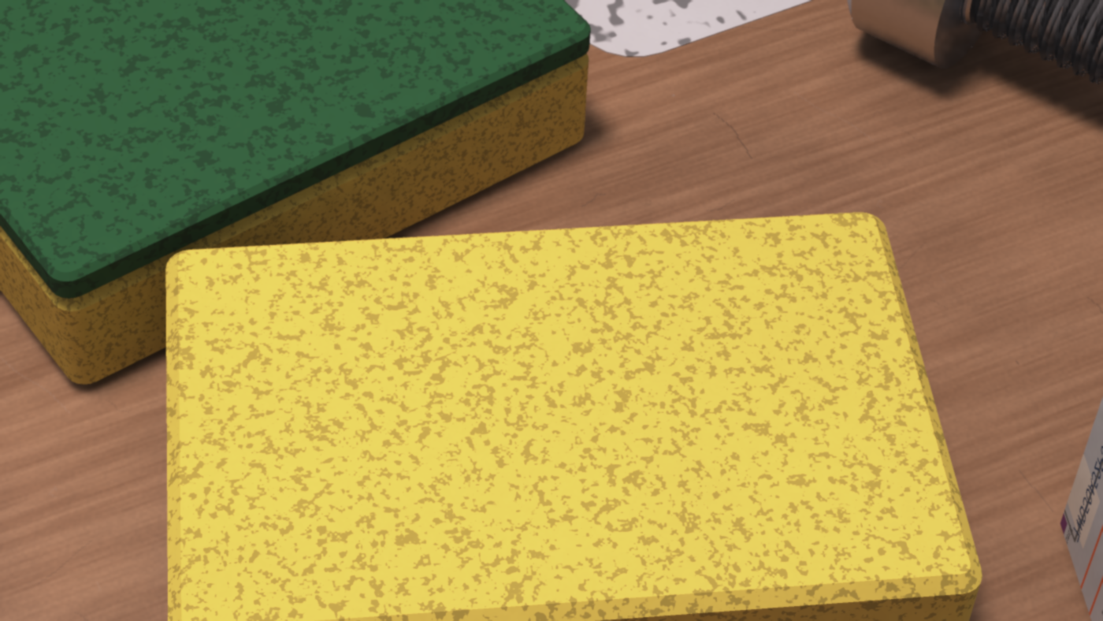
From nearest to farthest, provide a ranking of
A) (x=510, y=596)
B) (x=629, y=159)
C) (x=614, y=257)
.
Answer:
(x=510, y=596), (x=614, y=257), (x=629, y=159)

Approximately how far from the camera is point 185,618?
1.053 ft

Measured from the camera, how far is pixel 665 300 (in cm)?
36.3

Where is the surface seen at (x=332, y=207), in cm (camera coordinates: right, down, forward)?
(-3.7, -1.7, 39.3)

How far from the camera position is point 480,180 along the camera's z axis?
16.31 inches

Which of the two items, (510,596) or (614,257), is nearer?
(510,596)

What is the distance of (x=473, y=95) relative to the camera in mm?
397

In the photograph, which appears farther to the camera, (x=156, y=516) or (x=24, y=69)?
(x=24, y=69)

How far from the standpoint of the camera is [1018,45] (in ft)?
1.421

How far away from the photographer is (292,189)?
384mm

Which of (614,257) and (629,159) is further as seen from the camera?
(629,159)

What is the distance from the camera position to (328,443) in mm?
342

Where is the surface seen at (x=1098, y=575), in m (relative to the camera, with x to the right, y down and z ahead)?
(0.083, 0.040, 0.358)

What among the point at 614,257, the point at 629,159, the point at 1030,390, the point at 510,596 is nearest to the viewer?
the point at 510,596

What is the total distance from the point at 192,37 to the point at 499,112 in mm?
54

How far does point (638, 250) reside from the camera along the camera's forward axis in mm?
369

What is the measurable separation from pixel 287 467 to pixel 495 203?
0.093m

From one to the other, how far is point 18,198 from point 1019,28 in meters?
0.181

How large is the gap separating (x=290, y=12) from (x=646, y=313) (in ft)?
0.300

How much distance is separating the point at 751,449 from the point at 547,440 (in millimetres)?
30

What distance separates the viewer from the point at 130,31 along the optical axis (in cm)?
40.2

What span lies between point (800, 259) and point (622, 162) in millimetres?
64

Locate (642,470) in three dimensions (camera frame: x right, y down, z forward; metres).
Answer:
(0.013, 0.023, 0.341)
